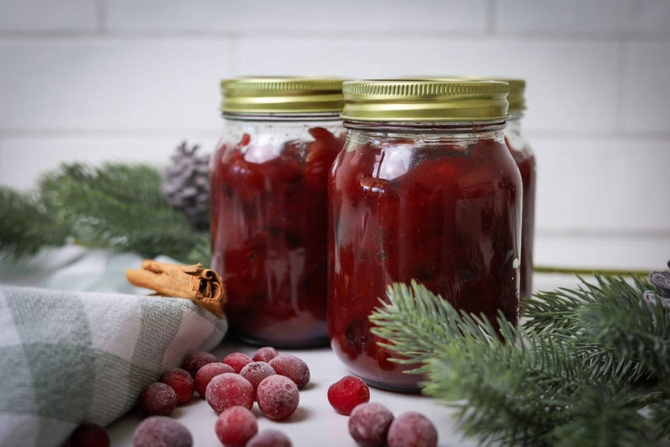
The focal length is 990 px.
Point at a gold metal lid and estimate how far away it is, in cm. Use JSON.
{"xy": [424, 101], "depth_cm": 39.3}
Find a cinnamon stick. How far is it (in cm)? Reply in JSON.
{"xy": [182, 283], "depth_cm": 46.0}
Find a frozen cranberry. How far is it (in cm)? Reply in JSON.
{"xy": [229, 392], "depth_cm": 39.5}
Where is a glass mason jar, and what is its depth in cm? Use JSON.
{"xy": [419, 212], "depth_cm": 39.7}
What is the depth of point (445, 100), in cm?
39.2
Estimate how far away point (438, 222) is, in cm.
39.7
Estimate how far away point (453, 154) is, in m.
0.403
